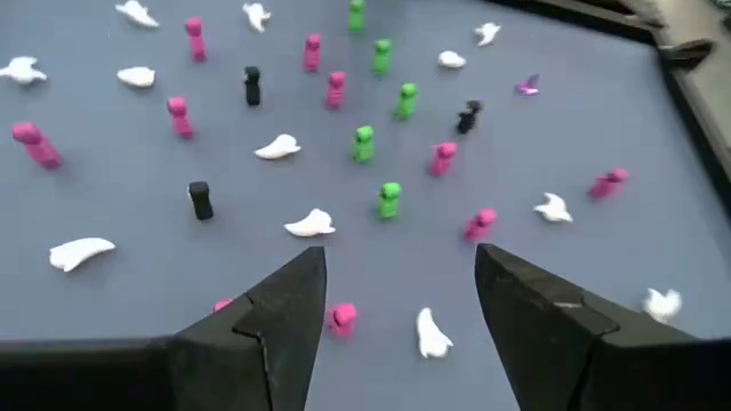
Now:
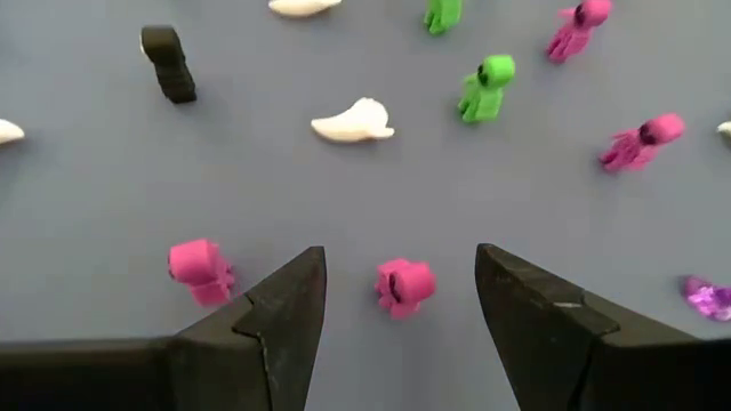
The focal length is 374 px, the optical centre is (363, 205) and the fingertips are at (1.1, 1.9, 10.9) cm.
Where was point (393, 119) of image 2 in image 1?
[334, 221]
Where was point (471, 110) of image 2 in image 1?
[381, 211]
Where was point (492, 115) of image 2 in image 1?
[394, 214]
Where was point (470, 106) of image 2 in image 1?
[380, 209]
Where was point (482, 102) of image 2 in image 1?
[386, 207]
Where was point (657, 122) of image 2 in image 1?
[480, 214]
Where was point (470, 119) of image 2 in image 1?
[382, 216]
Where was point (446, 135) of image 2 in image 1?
[368, 227]
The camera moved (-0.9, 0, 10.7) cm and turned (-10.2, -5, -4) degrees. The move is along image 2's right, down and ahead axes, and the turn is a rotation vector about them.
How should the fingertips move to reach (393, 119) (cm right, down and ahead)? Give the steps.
Same point in image 1: (334, 221)
Lens distortion: small
Without the rotation = (334, 221) rotated by (10.2, 5, 4) degrees = (368, 153)
Parallax in y = 153 - 119 = 34 px
Pixels from centre = 153 - 205 = -52 px
Depth = (focal length · move down - pixels from centre · move ahead) / parallax = (374 · 0 - (-52) · 10.7) / 34 = (0 - (-556.4)) / 34 = 556.4 / 34 = 16.4 cm
Right of the camera = (x - centre x) · depth / focal length = (393 - 363) · 16.4 / 374 = 1.3 cm
Down from the camera = (y - centre y) · depth / focal length = (119 - 205) · 16.4 / 374 = -3.8 cm
From the fingertips = (right, down, depth) - fingertips = (1.3, -3.8, 16.4) - (1.1, 1.9, 10.9) = (0.2, -5.7, 5.5) cm
Would the fingertips close on that exact spot? no
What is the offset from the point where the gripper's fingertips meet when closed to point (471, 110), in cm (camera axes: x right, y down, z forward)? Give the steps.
Same point in image 1: (381, 211)
Lens distortion: small
Without the rotation = (381, 211) rotated by (10.2, 5, 4) degrees = (416, 146)
Parallax in x = 416 - 471 = -55 px
Pixels from centre = 416 - 363 = 53 px
Depth = (focal length · move right - pixels from centre · move ahead) / parallax = (374 · (-0.9) - 53 · 10.7) / (-55) = (-336.6 - 567.1) / (-55) = -903.7 / (-55) = 16.4 cm
Right of the camera = (x - centre x) · depth / focal length = (471 - 363) · 16.4 / 374 = 4.7 cm
Down from the camera = (y - centre y) · depth / focal length = (110 - 205) · 16.4 / 374 = -4.2 cm
From the fingertips = (right, down, depth) - fingertips = (4.7, -4.2, 16.4) - (1.1, 1.9, 10.9) = (3.6, -6.1, 5.5) cm
Would the fingertips close on that exact spot? no
